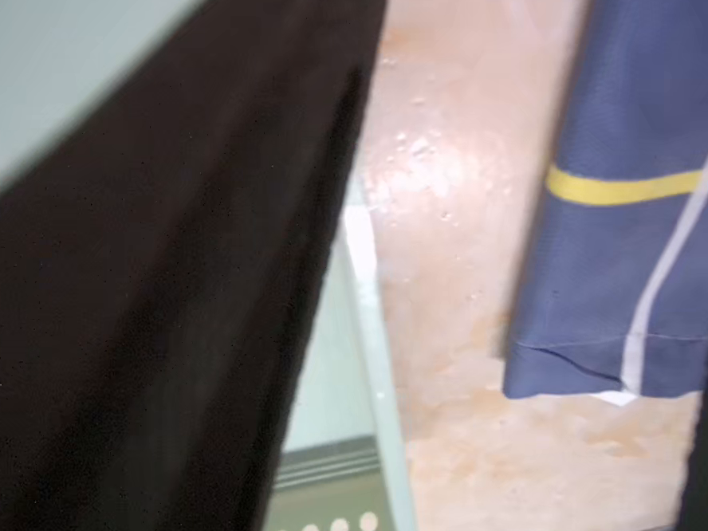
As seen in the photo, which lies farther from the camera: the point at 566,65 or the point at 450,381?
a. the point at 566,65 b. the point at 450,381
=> b
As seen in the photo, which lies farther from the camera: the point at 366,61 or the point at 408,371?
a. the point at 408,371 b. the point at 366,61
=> a
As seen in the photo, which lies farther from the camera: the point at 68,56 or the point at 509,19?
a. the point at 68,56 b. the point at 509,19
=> b
